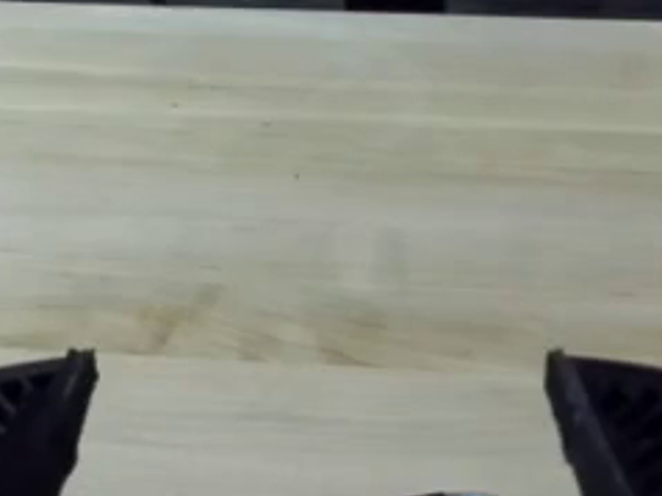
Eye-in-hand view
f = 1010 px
- From this vantage point, how far off is the spot at (192, 101)? Roughly is fine. Spell it out.
- Fifty-six centimetres
- What distance separates the spot at (6, 87) from the camera? Roughly is fine. Spell it out.
- Fifty-seven centimetres
- closer to camera: the spot at (483, 239) or the spot at (555, 12)?
- The spot at (483, 239)
